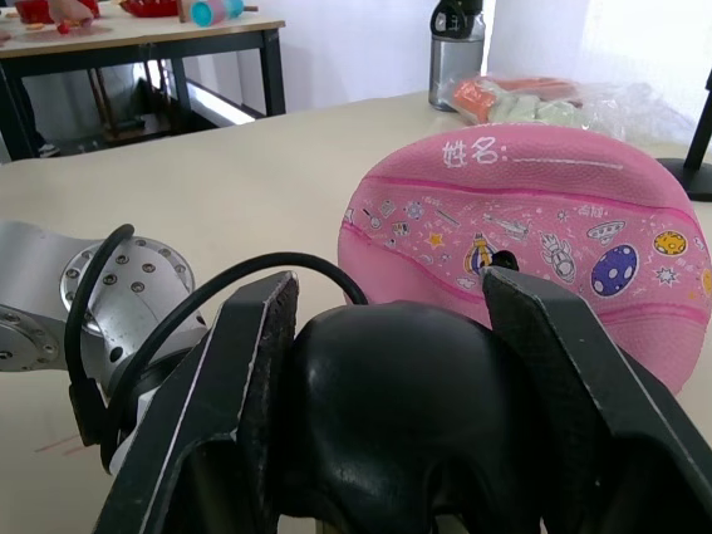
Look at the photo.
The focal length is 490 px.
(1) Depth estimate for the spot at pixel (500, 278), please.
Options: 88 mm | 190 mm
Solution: 88 mm
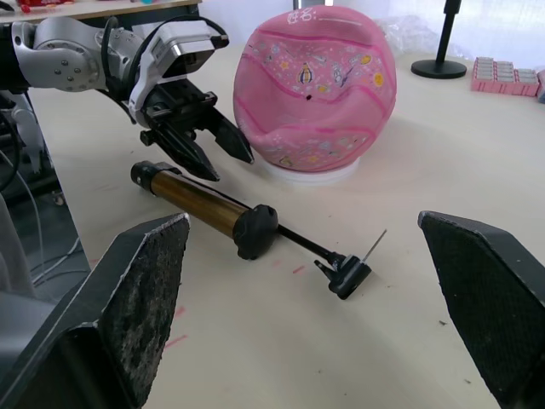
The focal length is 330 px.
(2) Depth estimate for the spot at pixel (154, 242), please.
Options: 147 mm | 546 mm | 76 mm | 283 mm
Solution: 76 mm
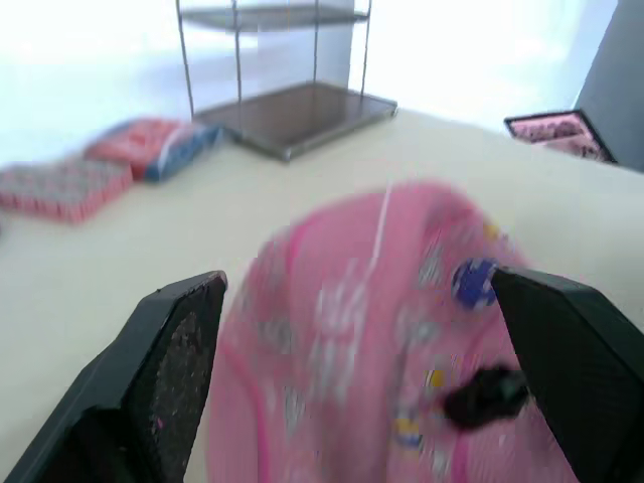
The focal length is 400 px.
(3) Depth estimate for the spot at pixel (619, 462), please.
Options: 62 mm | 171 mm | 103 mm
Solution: 62 mm
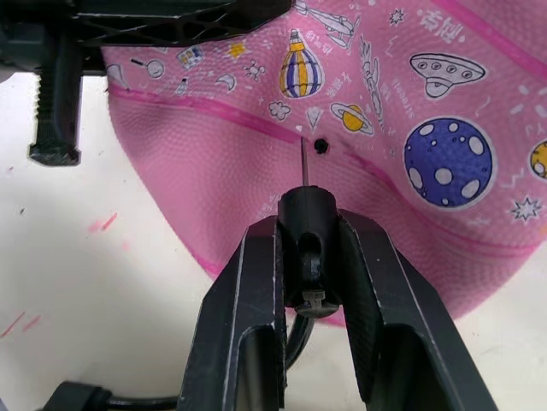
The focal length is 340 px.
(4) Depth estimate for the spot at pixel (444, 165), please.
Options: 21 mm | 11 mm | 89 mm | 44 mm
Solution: 89 mm
